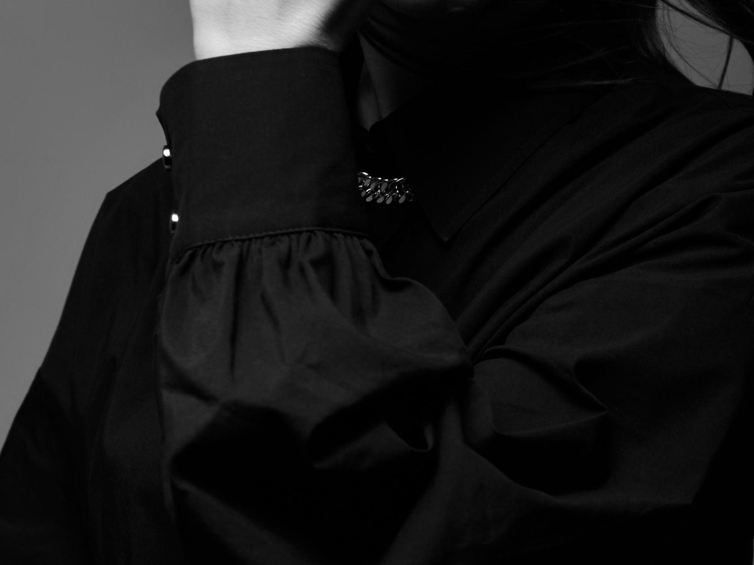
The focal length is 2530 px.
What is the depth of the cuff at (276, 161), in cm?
104.0
